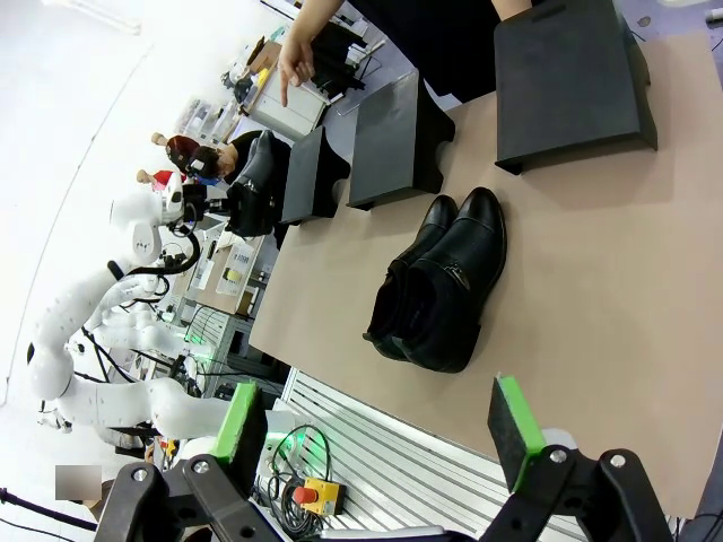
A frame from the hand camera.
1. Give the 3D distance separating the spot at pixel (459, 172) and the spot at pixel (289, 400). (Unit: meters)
0.821 meters
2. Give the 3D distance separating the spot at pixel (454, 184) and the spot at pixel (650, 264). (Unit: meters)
0.387 meters
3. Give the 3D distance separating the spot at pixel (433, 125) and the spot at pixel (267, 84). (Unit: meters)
3.375 meters
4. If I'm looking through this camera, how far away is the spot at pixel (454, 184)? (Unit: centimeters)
68.3 centimeters
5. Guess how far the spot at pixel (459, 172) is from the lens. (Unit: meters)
0.685 meters
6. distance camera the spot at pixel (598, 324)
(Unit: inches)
15.3 inches
